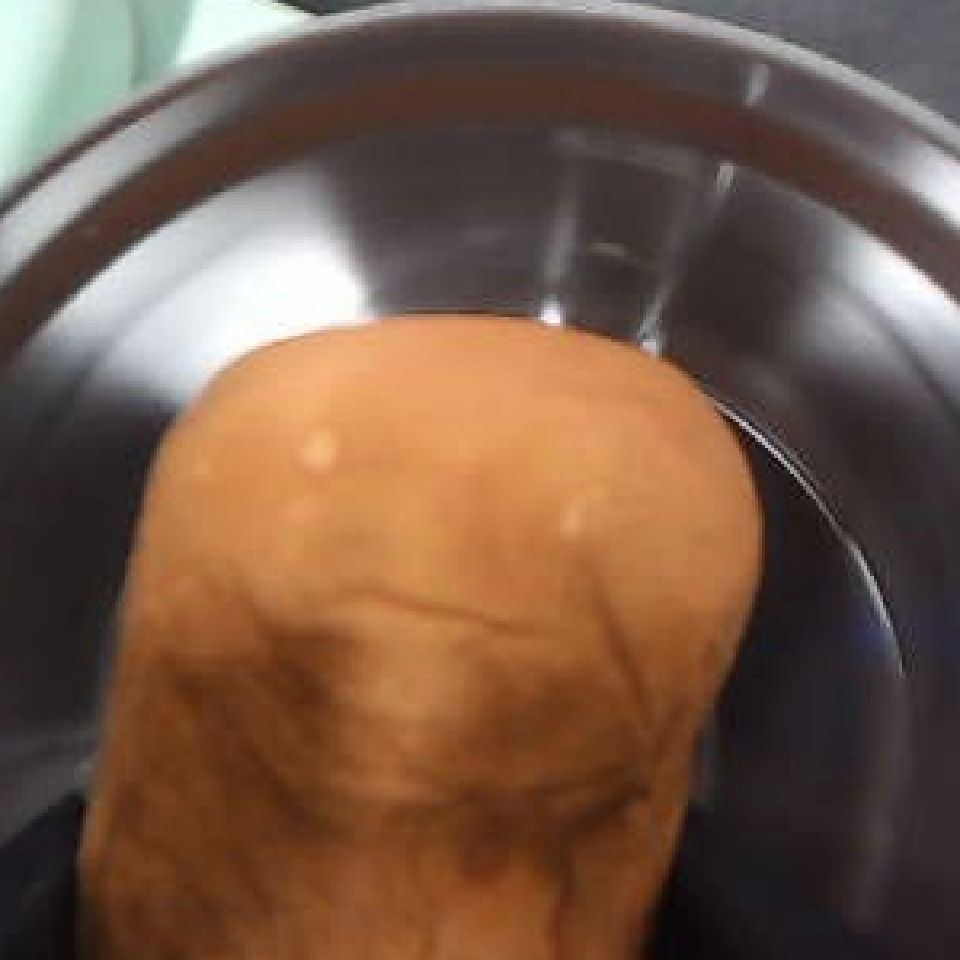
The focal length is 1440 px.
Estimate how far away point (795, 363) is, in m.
0.17
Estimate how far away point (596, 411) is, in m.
0.10
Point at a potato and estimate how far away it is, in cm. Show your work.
Pixel: (408, 760)
Opposite edges: (102, 725), (671, 862)
Size in the image = √((671 - 102)² + (862 - 725)²) = 585 px
True size ≈ 4.3 cm
Depth = focal length × true size / size in the image = 1440 × 4.3 / 585 = 10.6 cm
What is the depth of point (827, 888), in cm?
17.0
